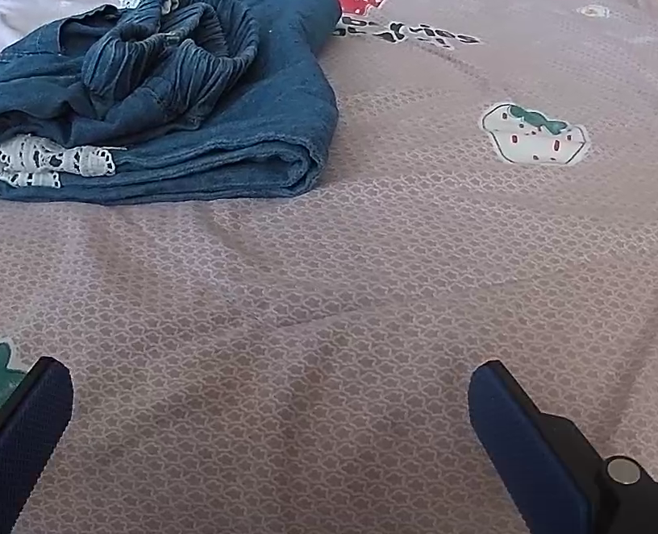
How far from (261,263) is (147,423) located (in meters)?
0.065

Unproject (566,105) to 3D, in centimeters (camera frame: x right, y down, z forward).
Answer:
(13.9, -8.9, 25.1)

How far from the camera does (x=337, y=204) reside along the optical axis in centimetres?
18.5

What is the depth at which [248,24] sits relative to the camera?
24.4 cm

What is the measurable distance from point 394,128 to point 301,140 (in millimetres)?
68

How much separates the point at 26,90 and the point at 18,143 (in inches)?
1.16

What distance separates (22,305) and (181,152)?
88 mm

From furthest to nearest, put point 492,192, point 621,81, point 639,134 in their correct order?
point 621,81, point 639,134, point 492,192

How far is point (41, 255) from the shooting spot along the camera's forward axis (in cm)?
17.3

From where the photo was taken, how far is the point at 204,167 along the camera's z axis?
187mm

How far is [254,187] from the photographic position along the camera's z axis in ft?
0.623

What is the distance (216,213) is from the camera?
0.188 m

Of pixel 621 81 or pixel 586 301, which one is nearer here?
pixel 586 301

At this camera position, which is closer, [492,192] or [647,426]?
[647,426]

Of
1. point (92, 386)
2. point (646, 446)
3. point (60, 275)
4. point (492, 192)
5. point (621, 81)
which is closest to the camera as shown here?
point (646, 446)

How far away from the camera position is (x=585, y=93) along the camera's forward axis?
0.263 metres

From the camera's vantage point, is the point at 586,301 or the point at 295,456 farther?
the point at 586,301

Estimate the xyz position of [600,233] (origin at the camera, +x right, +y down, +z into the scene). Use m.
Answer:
(0.105, -0.011, 0.170)

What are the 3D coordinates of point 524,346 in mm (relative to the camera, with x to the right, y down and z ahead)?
(59, 24, 140)

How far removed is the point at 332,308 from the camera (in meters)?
0.153

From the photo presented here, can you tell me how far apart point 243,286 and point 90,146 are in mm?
109

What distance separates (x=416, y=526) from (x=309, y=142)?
0.434ft

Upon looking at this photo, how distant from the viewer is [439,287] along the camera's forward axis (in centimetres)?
15.6
